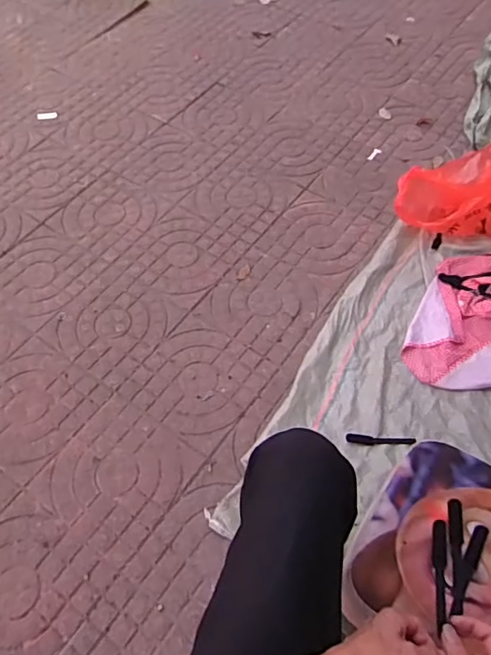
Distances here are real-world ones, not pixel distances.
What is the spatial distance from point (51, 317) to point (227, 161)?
66.0cm

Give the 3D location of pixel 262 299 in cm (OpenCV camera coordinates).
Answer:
(3.9, -6.6, 124.4)

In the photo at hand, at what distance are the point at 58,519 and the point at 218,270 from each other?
0.648 m

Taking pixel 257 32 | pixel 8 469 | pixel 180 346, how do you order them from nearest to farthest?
pixel 8 469 → pixel 180 346 → pixel 257 32

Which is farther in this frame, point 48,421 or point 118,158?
point 118,158

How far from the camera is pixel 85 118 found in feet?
5.280

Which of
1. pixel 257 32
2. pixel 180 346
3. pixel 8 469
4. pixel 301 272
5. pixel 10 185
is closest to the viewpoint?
pixel 8 469

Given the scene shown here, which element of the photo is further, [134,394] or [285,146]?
[285,146]

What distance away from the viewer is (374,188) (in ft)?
4.748

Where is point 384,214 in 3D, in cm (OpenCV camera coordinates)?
(37.0, -29.9, 138.7)

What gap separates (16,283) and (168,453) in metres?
0.592

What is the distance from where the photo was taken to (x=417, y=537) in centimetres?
70.3

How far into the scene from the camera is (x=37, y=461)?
1.030m

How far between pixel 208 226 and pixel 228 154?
0.276 metres

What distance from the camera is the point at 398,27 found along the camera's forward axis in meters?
1.875

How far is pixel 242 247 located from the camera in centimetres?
132.1

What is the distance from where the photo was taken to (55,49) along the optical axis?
5.919 ft

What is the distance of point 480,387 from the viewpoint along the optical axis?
112.0 cm

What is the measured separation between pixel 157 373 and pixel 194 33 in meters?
1.360

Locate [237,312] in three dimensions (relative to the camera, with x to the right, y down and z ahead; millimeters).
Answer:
(-19, -35, 1222)

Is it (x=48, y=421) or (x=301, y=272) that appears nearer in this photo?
(x=48, y=421)

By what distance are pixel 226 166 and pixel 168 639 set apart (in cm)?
115.5

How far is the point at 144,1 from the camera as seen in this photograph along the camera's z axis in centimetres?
197.6
